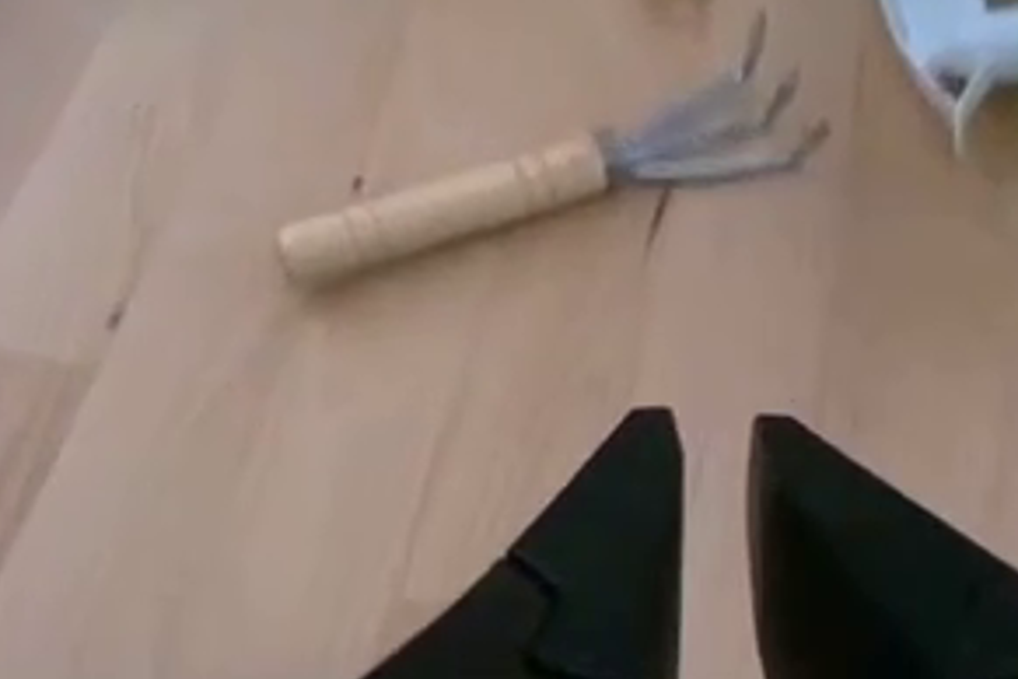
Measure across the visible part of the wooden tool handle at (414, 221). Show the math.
True size ≈ 9.1 cm
Edge pixels: (281, 261), (603, 165)
Size in pixels = √((603 - 281)² + (261 - 165)²) = 336 px
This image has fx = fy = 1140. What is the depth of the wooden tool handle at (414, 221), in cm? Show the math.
Depth = focal length × true size / size in pixels = 1140 × 9.1 / 336 = 30.9 cm
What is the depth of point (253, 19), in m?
0.36
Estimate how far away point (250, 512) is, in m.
0.28
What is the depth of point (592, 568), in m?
0.07
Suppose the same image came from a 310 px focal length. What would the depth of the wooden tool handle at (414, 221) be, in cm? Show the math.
Depth = focal length × true size / size in pixels = 310 × 9.1 / 336 = 8.4 cm
